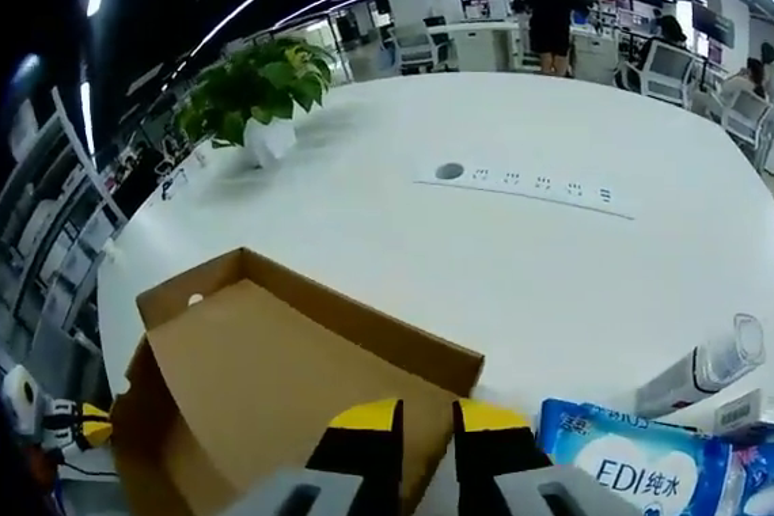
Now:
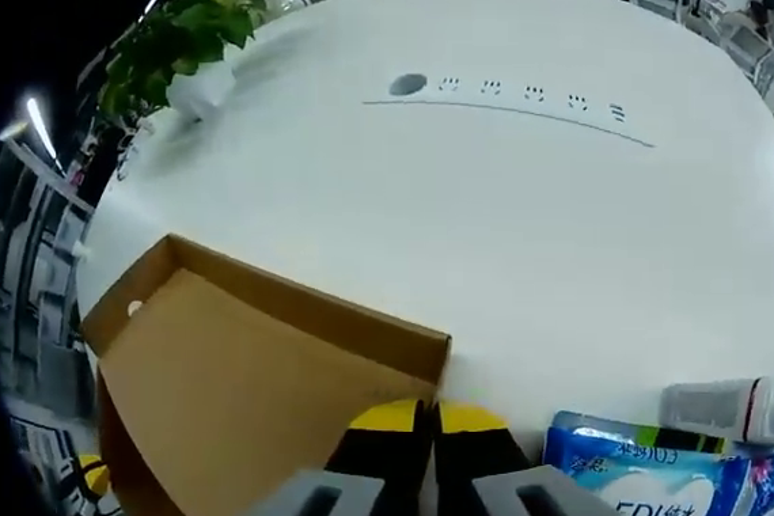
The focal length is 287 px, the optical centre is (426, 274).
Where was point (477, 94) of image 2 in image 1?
[501, 183]
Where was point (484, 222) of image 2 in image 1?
[500, 272]
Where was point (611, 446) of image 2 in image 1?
[592, 410]
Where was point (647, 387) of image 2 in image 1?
[625, 388]
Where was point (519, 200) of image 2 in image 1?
[526, 258]
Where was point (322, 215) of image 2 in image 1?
[381, 258]
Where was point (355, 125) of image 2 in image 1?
[407, 197]
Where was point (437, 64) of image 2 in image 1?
[472, 155]
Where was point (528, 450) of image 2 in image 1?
[530, 431]
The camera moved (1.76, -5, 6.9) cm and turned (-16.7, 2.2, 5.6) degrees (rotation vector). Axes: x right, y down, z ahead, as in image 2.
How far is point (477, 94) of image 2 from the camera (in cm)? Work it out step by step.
In image 1: (501, 183)
Lens distortion: too large to triangulate
Depth ≈ 22.9 cm
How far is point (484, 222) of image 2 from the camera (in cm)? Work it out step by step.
In image 1: (500, 272)
Lens distortion: small
Corrected for the turn = (500, 272) rotated by (16.7, -2.2, -5.6) degrees = (487, 179)
Shift in y = 179 - 222 = -43 px
Pixels from centre = 179 - 274 = -95 px
Depth = (focal length × move down - pixels from centre × move ahead) / shift = (287 × (-5) - (-95) × 6.9) / (-43) = (-1435 - (-655.5)) / (-43) = -779.5 / (-43) = 18.1 cm
